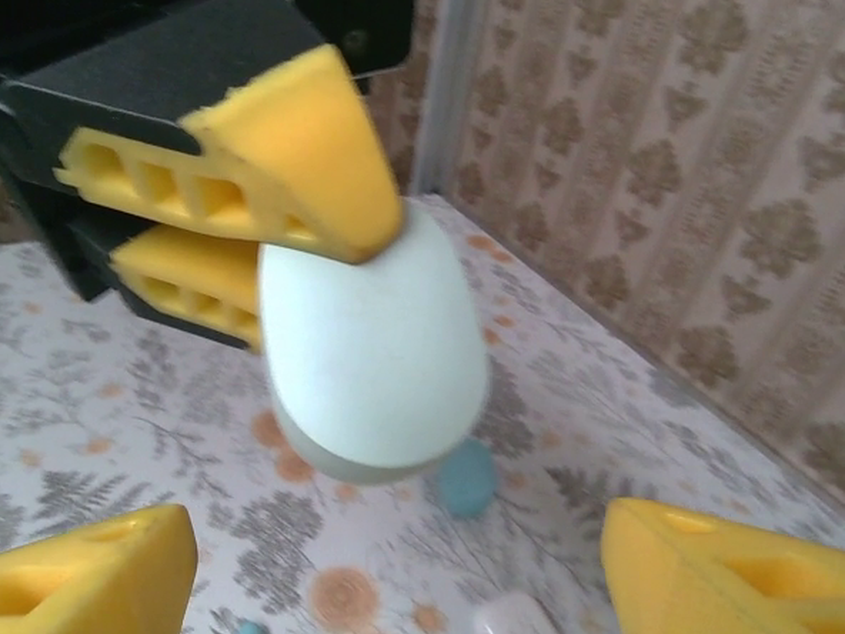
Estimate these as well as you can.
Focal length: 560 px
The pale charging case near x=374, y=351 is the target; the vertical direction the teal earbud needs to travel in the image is up.
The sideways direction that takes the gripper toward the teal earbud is right.
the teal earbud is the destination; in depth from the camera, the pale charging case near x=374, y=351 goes farther
